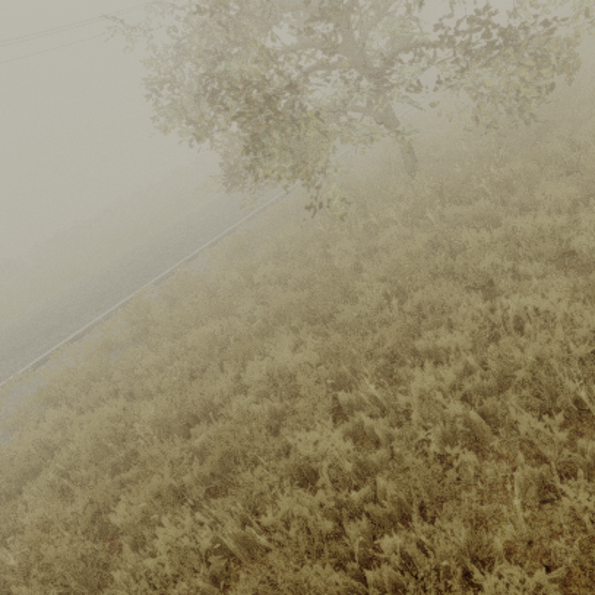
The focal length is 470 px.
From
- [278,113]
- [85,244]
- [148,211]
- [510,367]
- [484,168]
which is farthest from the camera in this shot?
[148,211]

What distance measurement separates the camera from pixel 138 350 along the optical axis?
9538 millimetres

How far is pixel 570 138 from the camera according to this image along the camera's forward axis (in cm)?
891

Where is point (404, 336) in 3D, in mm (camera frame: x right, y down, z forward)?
(1291, 463, 5596)

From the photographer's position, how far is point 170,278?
13.9m

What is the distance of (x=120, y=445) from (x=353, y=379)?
3.86m

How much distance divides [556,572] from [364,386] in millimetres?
2482

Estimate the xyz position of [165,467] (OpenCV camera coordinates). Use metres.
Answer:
(-1.41, 1.82, 5.29)

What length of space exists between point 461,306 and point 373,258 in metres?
3.05

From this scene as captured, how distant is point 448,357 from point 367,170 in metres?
9.43

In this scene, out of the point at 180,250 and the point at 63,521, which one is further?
the point at 180,250

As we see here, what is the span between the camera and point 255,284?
1002cm

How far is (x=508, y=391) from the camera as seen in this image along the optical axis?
4.42 metres

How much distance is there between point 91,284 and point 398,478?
1534 centimetres

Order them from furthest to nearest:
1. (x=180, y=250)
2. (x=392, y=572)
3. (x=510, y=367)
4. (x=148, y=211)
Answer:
(x=148, y=211), (x=180, y=250), (x=510, y=367), (x=392, y=572)

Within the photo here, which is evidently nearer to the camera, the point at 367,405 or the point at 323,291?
the point at 367,405

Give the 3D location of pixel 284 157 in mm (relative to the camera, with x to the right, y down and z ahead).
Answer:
(-210, -2349, 7680)

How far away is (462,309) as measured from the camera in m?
5.64

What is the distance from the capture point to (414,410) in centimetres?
420

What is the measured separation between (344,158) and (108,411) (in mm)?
11402

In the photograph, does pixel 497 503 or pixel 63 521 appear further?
pixel 63 521

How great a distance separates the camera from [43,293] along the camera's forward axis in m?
20.8

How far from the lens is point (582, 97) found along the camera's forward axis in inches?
418
